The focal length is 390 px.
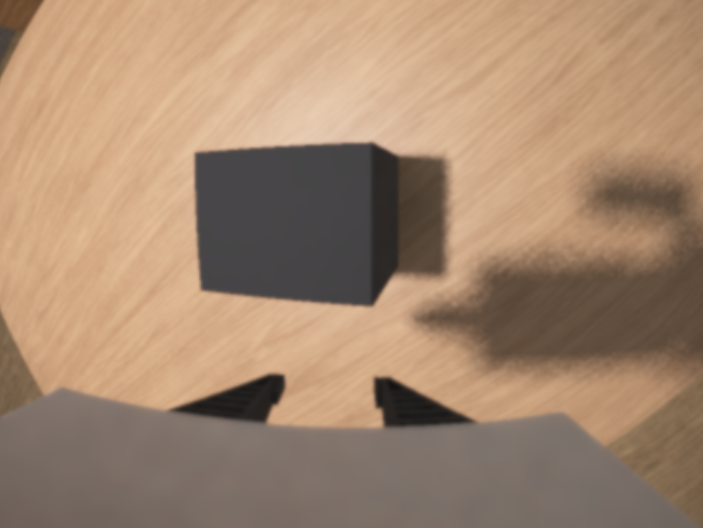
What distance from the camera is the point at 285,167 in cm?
16.4

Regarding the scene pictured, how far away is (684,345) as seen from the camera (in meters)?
0.21

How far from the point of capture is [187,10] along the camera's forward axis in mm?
247

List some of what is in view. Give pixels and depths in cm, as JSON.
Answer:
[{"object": "box", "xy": [298, 222], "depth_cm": 16.8}]

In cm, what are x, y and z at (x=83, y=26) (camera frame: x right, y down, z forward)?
(-27.7, -23.3, 27.7)

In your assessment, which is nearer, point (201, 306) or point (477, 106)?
point (477, 106)

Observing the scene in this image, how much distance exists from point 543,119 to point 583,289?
110 mm

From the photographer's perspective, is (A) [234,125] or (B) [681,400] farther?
(B) [681,400]

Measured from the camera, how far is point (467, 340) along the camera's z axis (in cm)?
24.6

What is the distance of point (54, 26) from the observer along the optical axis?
0.29 meters

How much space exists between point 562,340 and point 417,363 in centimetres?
10.0

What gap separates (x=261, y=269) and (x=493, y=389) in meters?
0.18

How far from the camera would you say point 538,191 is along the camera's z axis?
216mm

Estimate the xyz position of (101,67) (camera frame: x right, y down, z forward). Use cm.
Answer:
(-23.6, -17.7, 27.8)

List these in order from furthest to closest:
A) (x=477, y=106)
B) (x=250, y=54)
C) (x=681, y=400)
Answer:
(x=681, y=400) > (x=250, y=54) > (x=477, y=106)

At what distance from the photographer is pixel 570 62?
19.2 centimetres

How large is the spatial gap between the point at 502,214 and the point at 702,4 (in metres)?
0.23

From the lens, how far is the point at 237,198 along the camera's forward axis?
173 mm
